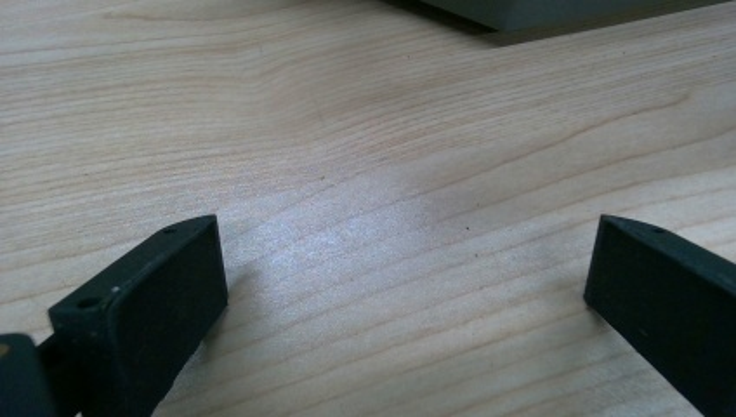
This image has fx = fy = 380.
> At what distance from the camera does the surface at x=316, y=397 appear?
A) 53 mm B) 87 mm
B
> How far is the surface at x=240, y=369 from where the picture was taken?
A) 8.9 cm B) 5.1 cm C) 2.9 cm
A
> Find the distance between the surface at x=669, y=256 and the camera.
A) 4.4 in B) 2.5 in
B
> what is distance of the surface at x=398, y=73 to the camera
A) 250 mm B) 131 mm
B
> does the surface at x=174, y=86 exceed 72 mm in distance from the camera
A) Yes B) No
A
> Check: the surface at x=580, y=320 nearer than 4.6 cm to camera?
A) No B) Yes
A
